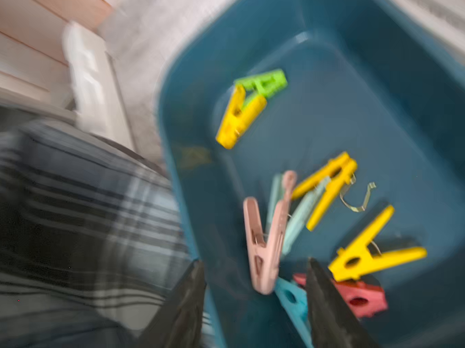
Q1. How far off are the gripper fingertips from the yellow clothespin at (354,263)?
(A) 9.9 cm (B) 21.0 cm
A1. (A)

Q2. What lateral correction lines the TCP up with the pink clothespin at (263,250)?
A2. Right 0.4 cm.

